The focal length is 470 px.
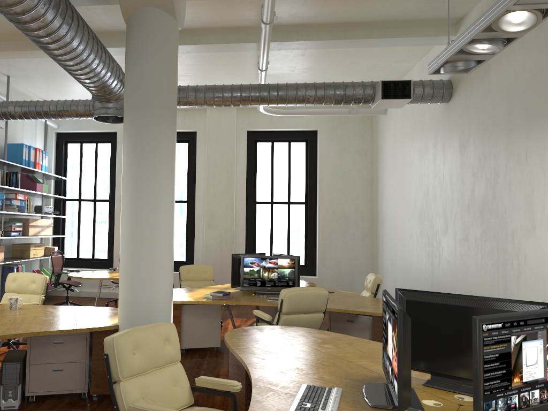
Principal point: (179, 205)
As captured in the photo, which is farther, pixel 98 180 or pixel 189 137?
pixel 98 180

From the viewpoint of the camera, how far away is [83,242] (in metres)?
17.0

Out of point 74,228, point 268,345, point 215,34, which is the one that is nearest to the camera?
point 268,345

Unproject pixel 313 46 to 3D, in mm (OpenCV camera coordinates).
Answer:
(1919, -2269, 6763)

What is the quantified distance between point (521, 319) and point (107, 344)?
215cm

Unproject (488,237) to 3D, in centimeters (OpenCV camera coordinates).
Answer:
(351, 37, 538)

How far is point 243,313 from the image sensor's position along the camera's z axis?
9.44m

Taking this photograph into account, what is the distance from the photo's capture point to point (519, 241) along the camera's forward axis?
15.7 feet

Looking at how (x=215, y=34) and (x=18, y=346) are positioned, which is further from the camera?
(x=215, y=34)

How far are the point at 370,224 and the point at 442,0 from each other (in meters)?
5.61

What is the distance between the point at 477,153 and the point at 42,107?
6.34 m

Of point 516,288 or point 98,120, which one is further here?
point 98,120

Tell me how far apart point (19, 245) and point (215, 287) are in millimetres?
4402

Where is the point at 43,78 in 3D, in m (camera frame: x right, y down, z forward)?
(-2.57, -2.40, 9.01)

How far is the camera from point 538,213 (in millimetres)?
4473

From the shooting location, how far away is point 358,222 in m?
10.4

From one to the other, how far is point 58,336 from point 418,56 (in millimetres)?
6781

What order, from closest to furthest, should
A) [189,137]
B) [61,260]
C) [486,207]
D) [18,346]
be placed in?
[486,207], [18,346], [61,260], [189,137]

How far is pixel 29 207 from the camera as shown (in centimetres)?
965

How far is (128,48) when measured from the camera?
14.8 feet

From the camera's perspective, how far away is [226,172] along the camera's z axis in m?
10.6

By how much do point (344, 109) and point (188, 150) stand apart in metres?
3.64

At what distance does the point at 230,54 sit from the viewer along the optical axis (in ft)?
24.7
